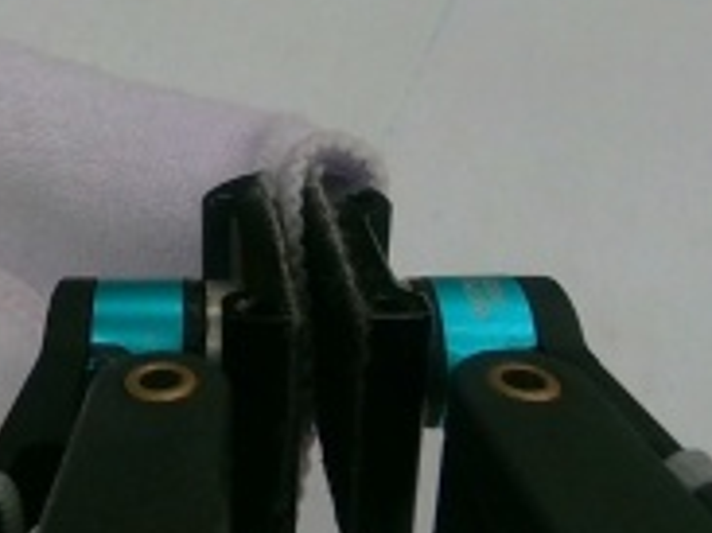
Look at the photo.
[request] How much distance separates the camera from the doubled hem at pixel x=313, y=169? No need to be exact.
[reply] 125 mm
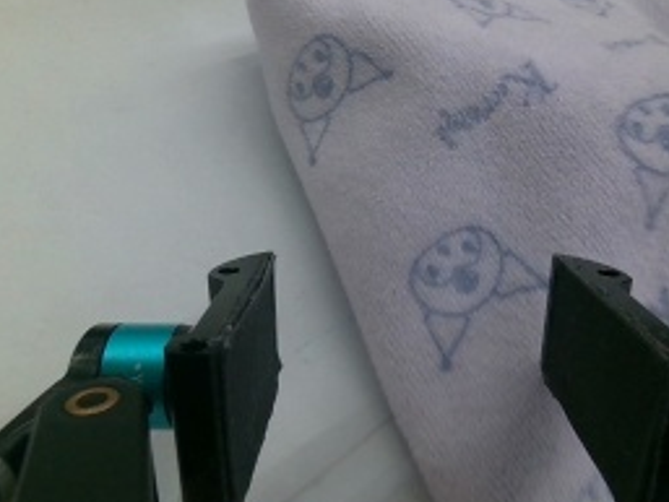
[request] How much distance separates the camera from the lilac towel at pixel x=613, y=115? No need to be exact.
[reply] 126 mm
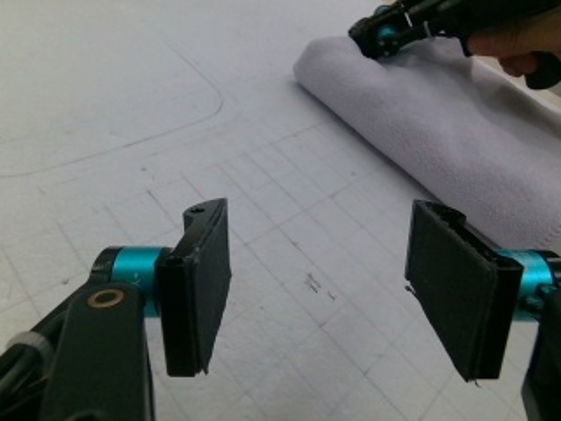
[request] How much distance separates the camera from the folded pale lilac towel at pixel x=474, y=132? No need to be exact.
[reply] 218 mm
